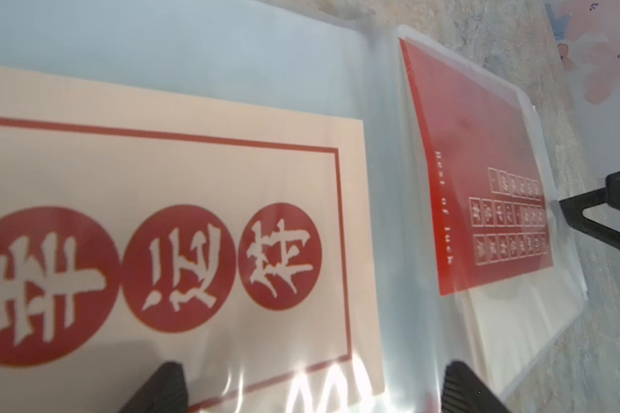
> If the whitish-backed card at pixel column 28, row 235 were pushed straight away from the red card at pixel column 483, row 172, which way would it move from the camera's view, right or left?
Left.
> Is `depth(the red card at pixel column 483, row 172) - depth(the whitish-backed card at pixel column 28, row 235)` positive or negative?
Positive.
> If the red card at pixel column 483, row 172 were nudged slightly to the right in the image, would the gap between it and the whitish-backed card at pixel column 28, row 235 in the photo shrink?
No.
